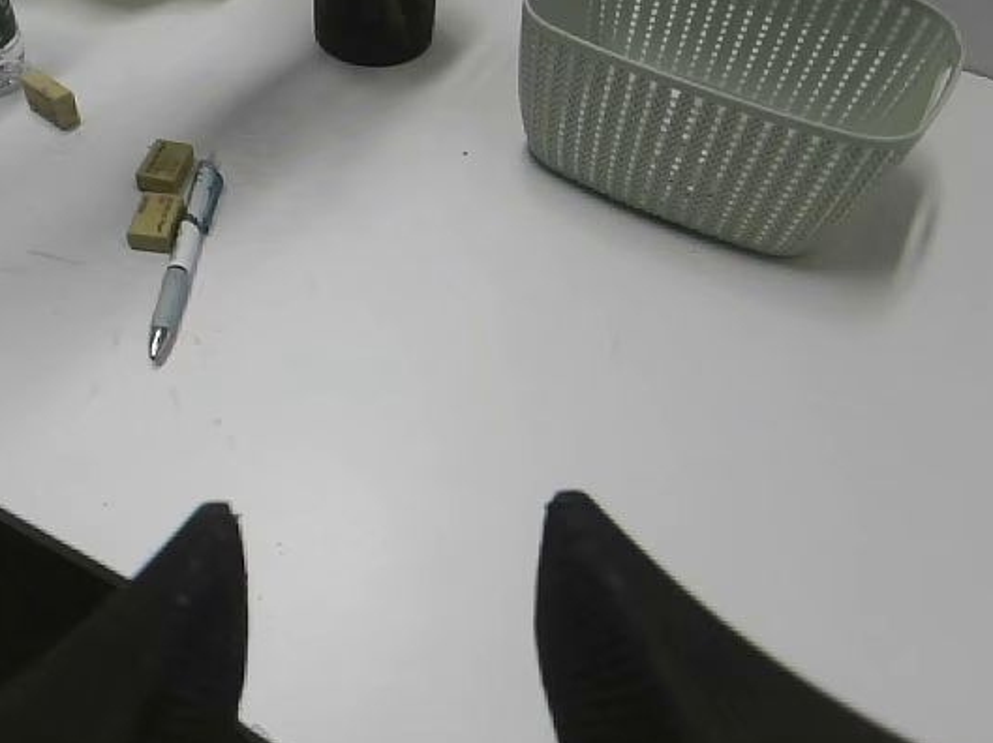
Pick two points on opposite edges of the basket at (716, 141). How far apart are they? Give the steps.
Physical size ≈ 18.7 cm
Edge pixels: (524, 16), (907, 149)
Size in pixels = √((907 - 524)² + (149 - 16)²) = 405 px
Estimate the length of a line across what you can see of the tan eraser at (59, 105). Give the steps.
Physical size ≈ 3.7 cm
Edge pixels: (23, 81), (79, 119)
Size in pixels = √((79 - 23)² + (119 - 81)²) = 68 px
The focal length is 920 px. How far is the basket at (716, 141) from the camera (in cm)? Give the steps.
Distance from the camera = focal length · physical size / size in pixels = 920 · 18.7 / 405 = 42.5 cm
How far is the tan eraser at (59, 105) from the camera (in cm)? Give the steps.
Distance from the camera = focal length · physical size / size in pixels = 920 · 3.7 / 68 = 50.1 cm
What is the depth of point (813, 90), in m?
0.539
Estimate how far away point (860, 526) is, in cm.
38.8
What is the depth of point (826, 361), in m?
0.445
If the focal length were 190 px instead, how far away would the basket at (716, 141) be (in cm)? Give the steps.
Distance from the camera = focal length · physical size / size in pixels = 190 · 18.7 / 405 = 8.8 cm
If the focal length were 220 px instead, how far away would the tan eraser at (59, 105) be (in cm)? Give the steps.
Distance from the camera = focal length · physical size / size in pixels = 220 · 3.7 / 68 = 12.0 cm
